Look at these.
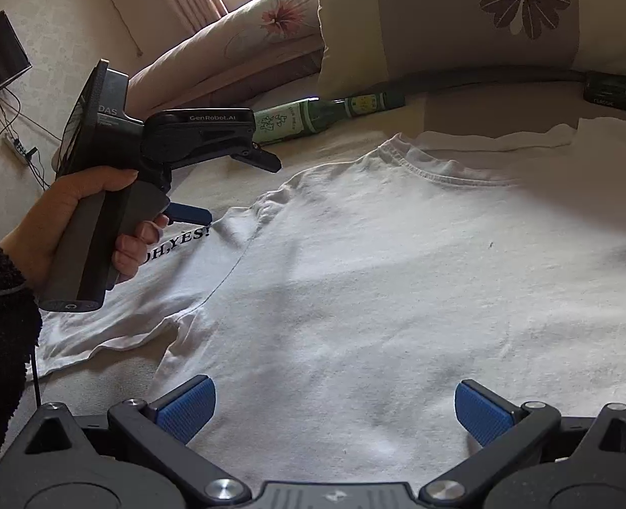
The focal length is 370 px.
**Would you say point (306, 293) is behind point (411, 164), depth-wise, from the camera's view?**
No

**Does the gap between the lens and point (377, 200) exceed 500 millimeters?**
No

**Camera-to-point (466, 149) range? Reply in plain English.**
Close to 292 millimeters.

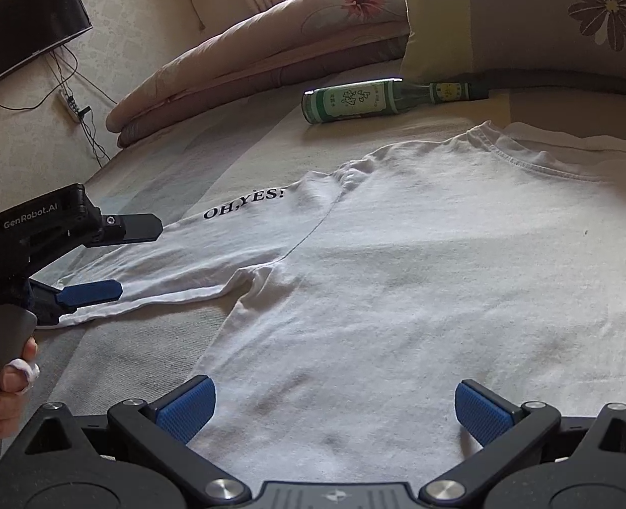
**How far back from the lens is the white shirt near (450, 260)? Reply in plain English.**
Roughly 215 millimeters.

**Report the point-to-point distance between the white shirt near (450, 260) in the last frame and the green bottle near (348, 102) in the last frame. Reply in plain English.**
roughly 318 millimeters

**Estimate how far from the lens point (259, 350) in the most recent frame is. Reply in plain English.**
It's roughly 217 millimeters from the lens.

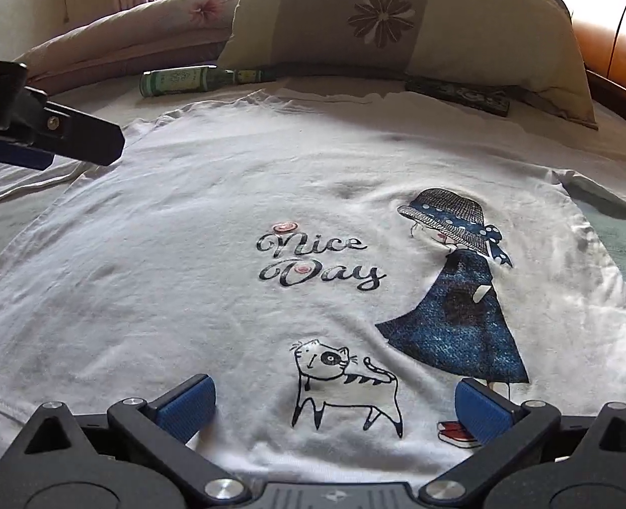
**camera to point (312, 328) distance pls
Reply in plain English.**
About 174 millimeters from the camera.

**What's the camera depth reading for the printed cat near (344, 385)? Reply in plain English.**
The camera is 148 millimeters from the printed cat near (344, 385).

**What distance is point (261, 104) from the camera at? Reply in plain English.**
Somewhere near 475 millimeters.

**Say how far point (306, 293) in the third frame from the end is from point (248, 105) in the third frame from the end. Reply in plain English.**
Close to 610 millimeters.

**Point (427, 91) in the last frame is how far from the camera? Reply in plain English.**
The camera is 515 millimeters from point (427, 91) in the last frame.

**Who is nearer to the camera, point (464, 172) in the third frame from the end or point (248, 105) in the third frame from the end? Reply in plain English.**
Point (464, 172) in the third frame from the end, by the look of it.

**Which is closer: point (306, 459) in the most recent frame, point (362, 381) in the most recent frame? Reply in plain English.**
That's point (306, 459) in the most recent frame.

